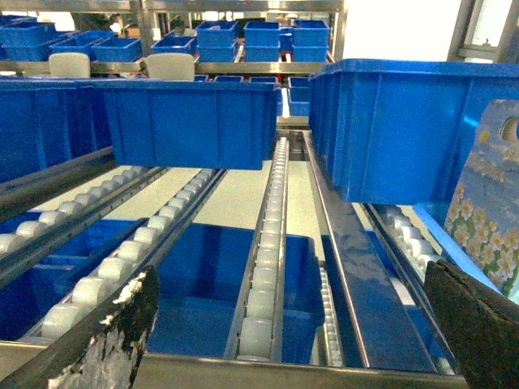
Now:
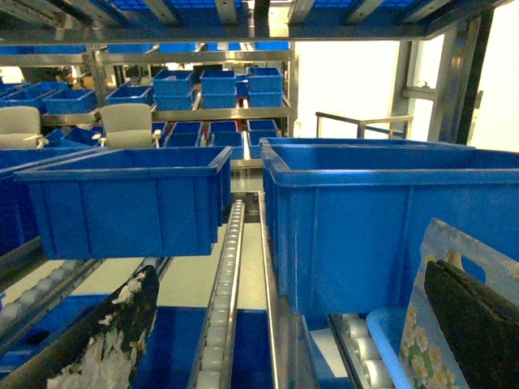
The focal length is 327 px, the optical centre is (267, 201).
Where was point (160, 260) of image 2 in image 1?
[214, 172]
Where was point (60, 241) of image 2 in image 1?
[129, 147]
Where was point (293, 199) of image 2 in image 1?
[356, 87]
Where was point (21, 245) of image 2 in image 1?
[94, 152]
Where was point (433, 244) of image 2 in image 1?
[490, 120]
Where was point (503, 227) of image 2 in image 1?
out of view
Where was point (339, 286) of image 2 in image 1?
[390, 176]
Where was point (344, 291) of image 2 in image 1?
[394, 182]
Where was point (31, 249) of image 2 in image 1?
[103, 154]
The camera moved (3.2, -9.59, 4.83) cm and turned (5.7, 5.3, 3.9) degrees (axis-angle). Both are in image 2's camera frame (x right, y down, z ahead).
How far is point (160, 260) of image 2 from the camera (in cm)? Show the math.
In image 1: (214, 172)
Lens distortion: small
Corrected for the turn = (214, 172) rotated by (-5.7, -5.3, -3.9) degrees = (182, 209)
Parallax in y = 209 - 260 = -51 px
Pixels from centre = 209 - 201 = 8 px
Depth = (focal length · move down - pixels from centre · move ahead) / parallax = (327 · (-9.59) - 8 · 4.83) / (-51) = (-3135.93 - 38.64) / (-51) = -3174.57 / (-51) = 62.2 cm
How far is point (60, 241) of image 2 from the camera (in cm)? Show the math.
In image 1: (129, 147)
Lens distortion: small
Corrected for the turn = (129, 147) rotated by (-5.7, -5.3, -3.9) degrees = (91, 189)
Parallax in y = 189 - 241 = -52 px
Pixels from centre = 189 - 201 = -12 px
Depth = (focal length · move down - pixels from centre · move ahead) / parallax = (327 · (-9.59) - (-12) · 4.83) / (-52) = (-3135.93 - (-57.96)) / (-52) = -3077.97 / (-52) = 59.2 cm
